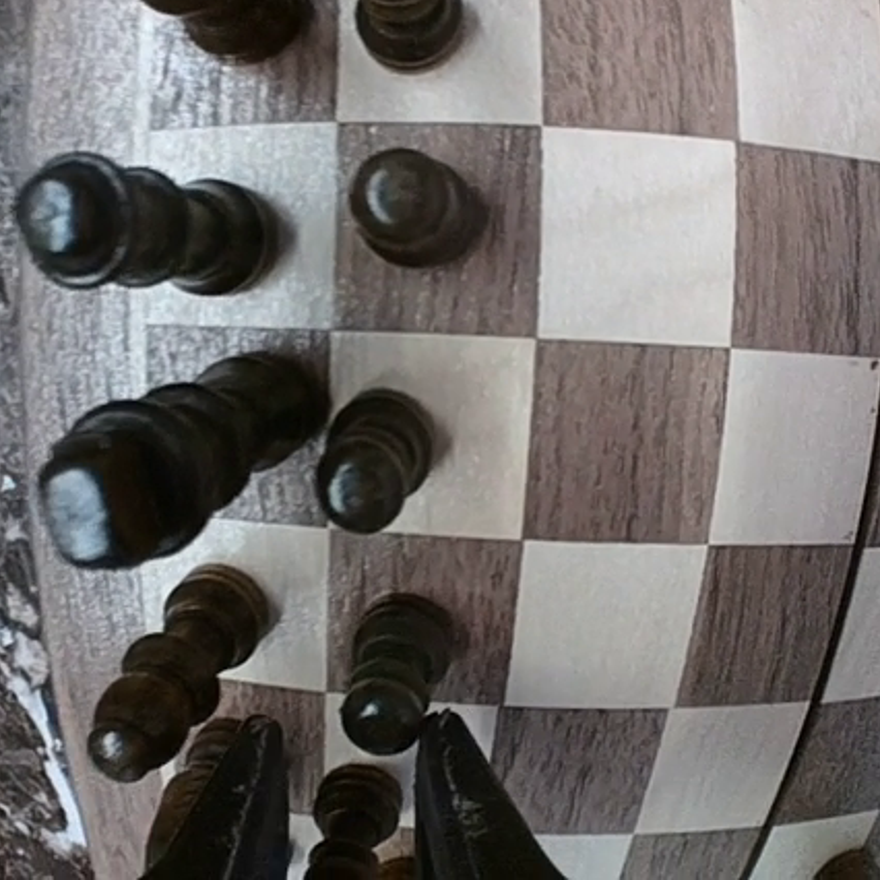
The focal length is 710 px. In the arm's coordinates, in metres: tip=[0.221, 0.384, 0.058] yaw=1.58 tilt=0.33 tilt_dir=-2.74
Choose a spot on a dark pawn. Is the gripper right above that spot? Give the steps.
Dark pawn: at (405, 633)
Where the gripper would land: (365, 681)
Offset right in the image ≈ 0.007 m
Offset up in the image ≈ 0.014 m
Image right, in the arm's axes = (cos(yaw), sin(yaw)) = (cos(1.58), sin(1.58)) = (-0.009, 1.000)
Image up, in the arm's axes = (-sin(yaw), cos(yaw)) = (-1.000, -0.009)
Move = offset right * image right + offset up * image up = 0.007 * (-0.009, 1.000) + 0.014 * (-1.000, -0.009) = (-0.014, 0.007) m
Goal = tip + move = (0.221, 0.384) + (-0.014, 0.007) = (0.207, 0.391) m
Length of the move = sqrt((-0.014)^2 + 0.007^2) = 0.016 m
Lined up (within 0.02 m)? 0.016 < 0.02, so yes
